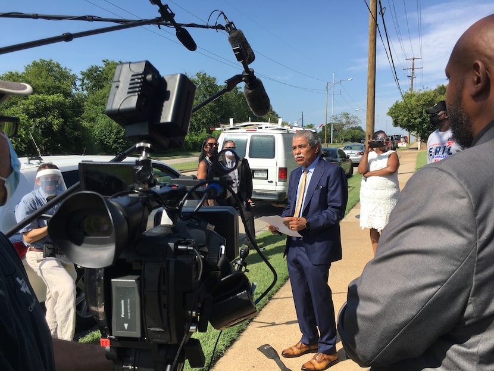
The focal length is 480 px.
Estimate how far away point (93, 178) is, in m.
1.88
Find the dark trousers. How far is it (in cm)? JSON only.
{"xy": [312, 299], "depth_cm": 331.8}
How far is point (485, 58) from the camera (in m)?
1.74
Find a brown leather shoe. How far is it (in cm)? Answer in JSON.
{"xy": [299, 350], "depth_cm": 345.1}
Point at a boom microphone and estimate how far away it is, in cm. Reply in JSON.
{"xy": [238, 41], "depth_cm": 228.1}
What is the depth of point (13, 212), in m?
3.74
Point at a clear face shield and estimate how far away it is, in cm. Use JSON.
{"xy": [50, 181], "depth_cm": 370.9}
